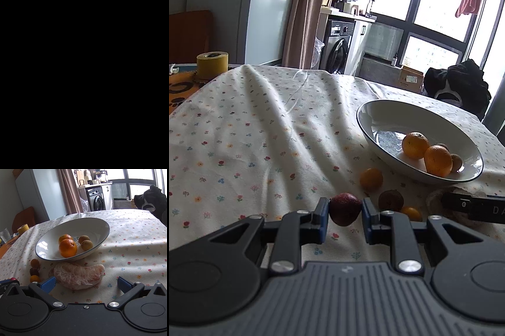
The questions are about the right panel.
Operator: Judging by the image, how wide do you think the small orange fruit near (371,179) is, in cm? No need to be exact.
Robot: 3 centimetres.
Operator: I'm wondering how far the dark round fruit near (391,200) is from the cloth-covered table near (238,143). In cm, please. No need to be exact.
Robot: 19 centimetres.
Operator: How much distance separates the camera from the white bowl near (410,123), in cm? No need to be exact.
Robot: 37 centimetres.
